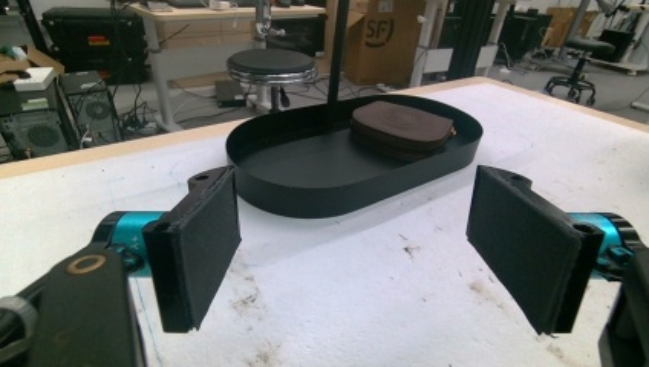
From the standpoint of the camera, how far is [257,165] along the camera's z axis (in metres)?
0.330

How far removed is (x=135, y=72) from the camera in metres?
2.256

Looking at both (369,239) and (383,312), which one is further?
(369,239)

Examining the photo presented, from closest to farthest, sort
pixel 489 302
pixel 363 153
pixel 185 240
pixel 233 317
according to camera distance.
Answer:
pixel 185 240 < pixel 233 317 < pixel 489 302 < pixel 363 153

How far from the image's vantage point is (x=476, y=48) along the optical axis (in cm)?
134.3

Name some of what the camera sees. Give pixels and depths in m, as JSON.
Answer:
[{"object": "tray", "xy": [306, 190], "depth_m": 0.253}]

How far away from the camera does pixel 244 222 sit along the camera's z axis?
26.1cm

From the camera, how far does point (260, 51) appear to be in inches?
49.78

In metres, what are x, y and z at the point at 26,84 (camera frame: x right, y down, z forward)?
(-1.044, -0.347, 1.156)

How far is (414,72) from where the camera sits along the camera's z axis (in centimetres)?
228.7

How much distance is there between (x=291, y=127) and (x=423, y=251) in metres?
0.209

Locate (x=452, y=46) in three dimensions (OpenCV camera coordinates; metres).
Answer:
(0.889, -0.957, 2.306)

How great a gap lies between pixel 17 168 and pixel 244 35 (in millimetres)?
1628

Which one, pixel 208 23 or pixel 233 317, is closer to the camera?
pixel 233 317

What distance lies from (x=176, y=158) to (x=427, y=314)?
0.273 metres

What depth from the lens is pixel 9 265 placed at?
0.212m

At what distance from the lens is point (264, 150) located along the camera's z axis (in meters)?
0.354

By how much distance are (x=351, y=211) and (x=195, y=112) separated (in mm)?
1955
